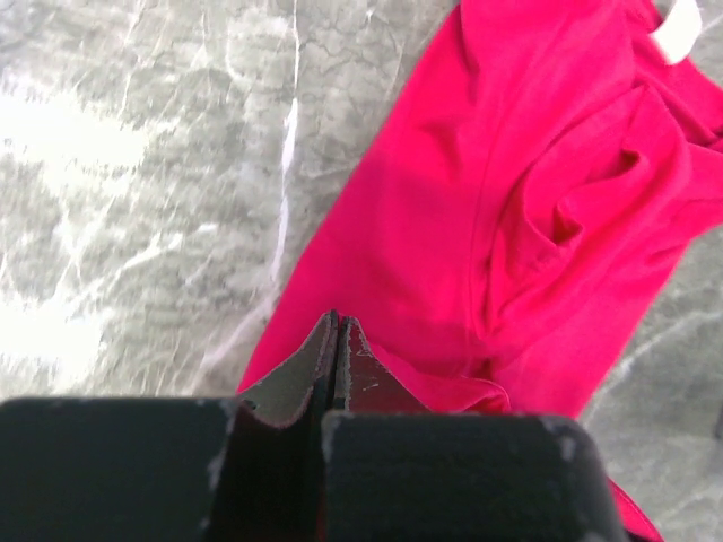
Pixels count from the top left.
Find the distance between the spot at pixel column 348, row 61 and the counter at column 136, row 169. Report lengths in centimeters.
It comes to 10.4 centimeters.
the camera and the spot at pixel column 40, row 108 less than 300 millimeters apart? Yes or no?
Yes
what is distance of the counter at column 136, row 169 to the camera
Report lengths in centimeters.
The counter at column 136, row 169 sits about 18.0 centimeters away.
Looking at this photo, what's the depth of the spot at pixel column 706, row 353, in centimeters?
Somewhere near 35.1 centimeters.
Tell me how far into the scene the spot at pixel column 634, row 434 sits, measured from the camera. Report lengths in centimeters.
Roughly 34.0 centimeters.
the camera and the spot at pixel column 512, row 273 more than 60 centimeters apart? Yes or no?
No
